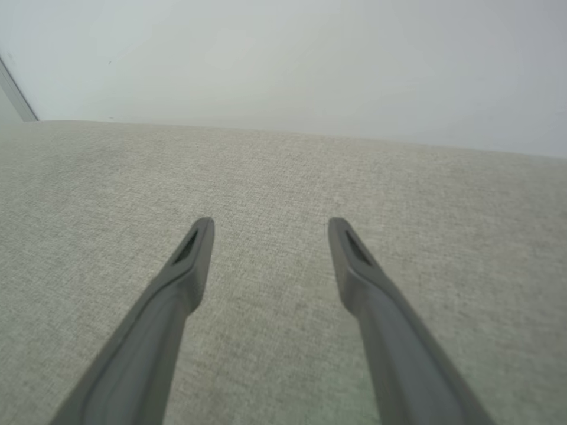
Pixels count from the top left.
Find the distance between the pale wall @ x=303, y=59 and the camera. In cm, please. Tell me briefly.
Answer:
Roughly 39.5 cm.
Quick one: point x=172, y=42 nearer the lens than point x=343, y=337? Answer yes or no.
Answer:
No
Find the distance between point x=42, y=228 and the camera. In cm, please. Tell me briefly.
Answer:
Looks like 18.6 cm.
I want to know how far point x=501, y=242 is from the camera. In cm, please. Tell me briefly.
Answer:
Maybe 15.4 cm.
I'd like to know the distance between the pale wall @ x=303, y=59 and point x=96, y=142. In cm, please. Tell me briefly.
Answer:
28.5 cm
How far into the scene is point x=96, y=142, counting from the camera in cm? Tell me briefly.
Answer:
Its depth is about 30.8 cm.
